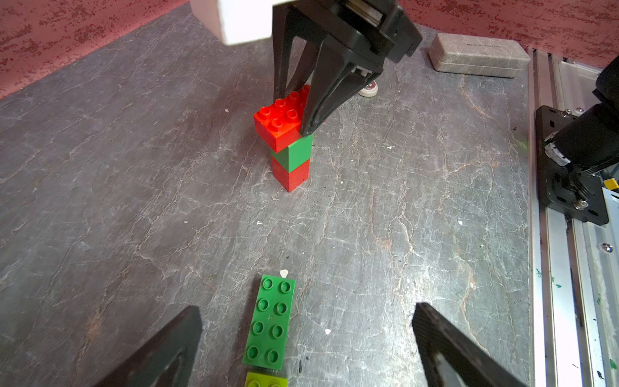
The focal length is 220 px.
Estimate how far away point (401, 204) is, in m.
0.269
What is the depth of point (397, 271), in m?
0.229
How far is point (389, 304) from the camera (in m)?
0.213
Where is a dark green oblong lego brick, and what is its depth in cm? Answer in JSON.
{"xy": [267, 336], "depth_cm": 17.8}
